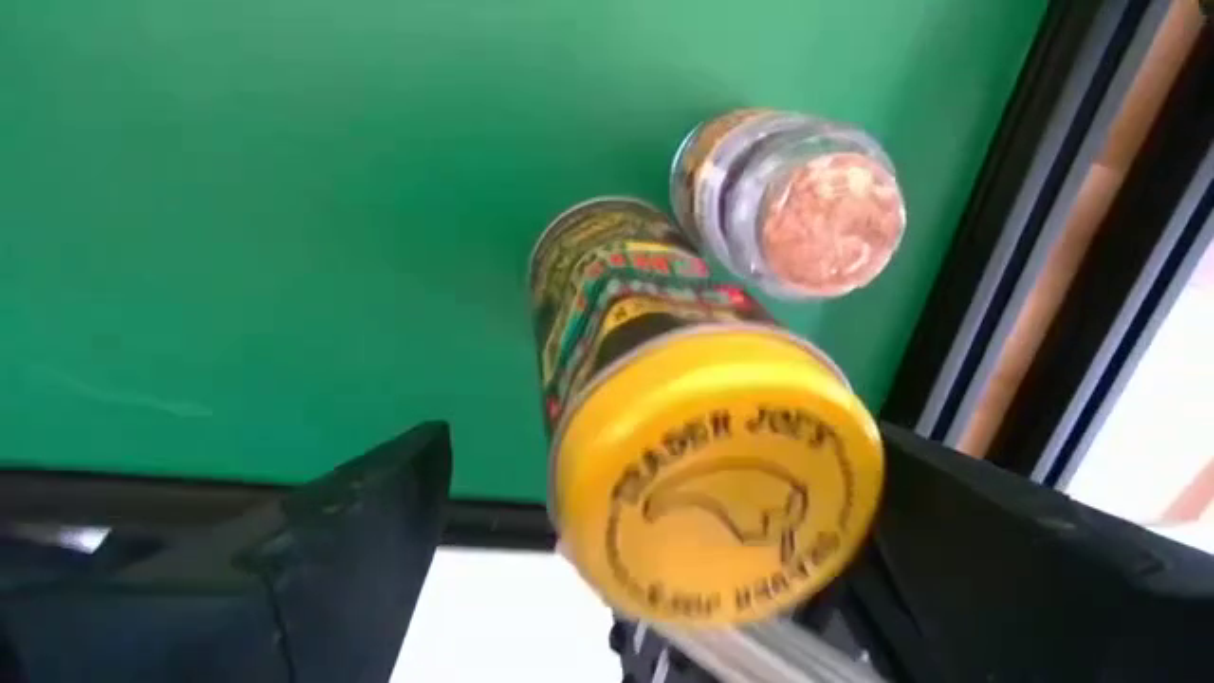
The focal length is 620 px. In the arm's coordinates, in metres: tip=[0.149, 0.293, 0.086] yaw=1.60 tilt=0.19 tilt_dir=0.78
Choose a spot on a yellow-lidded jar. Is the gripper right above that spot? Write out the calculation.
Yellow-lidded jar: at (712, 482)
Spot straight below the gripper: (663, 442)
Gap right in the picture ~ 0.002 m
Gap up in the picture ~ 0.011 m, ignoring height (the point only appears below the landing spot because of the viewpoint)
Picture right, in the arm's axes = (cos(yaw), sin(yaw)) = (cos(1.60), sin(1.60)) = (-0.029, 1.000)
Picture up, in the arm's axes = (-sin(yaw), cos(yaw)) = (-1.000, -0.029)
Move = gap right * picture right + gap up * picture up = 0.002 * (-0.029, 1.000) + 0.011 * (-1.000, -0.029) = (-0.011, 0.002) m
New position = tip + move = (0.149, 0.293) + (-0.011, 0.002) = (0.138, 0.295) m
Length of the move = sqrt((-0.011)**2 + 0.002**2) = 0.011 m
Lined up (within 0.02 m)? 0.011 < 0.02, so yes
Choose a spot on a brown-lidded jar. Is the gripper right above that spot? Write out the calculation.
Brown-lidded jar: at (797, 200)
Spot straight below the gripper: (663, 442)
Gap right in the picture ~ 0.034 m
Gap up in the picture ~ 0.033 m
Picture right, in the arm's axes = (cos(yaw), sin(yaw)) = (cos(1.60), sin(1.60)) = (-0.029, 1.000)
Picture up, in the arm's axes = (-sin(yaw), cos(yaw)) = (-1.000, -0.029)
Move = gap right * picture right + gap up * picture up = 0.034 * (-0.029, 1.000) + 0.033 * (-1.000, -0.029) = (-0.034, 0.033) m
New position = tip + move = (0.149, 0.293) + (-0.034, 0.033) = (0.115, 0.326) m
Length of the move = sqrt((-0.034)**2 + 0.033**2) = 0.047 m
Lined up (within 0.02 m)? 0.047 >= 0.02, so no
